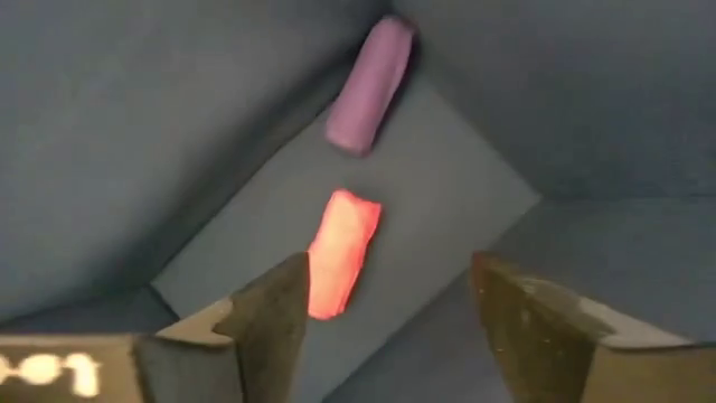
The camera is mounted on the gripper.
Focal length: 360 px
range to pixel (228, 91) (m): 0.23
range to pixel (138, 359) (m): 0.03
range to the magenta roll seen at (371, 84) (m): 0.29
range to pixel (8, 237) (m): 0.20
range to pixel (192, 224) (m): 0.32
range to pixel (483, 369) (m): 0.22
